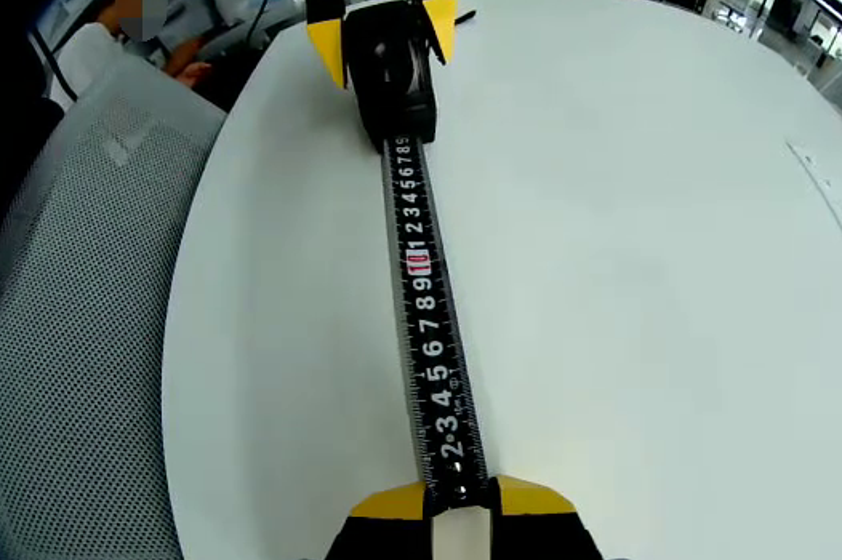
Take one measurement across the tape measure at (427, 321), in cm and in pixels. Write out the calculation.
Real span ≈ 2.4 cm
Opposite edges: (398, 327), (455, 316)
Apparent span = √((455 − 398)² + (327 − 316)²) = 58 px
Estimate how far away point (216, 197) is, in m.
0.190
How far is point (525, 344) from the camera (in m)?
0.143
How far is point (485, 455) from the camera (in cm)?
12.9
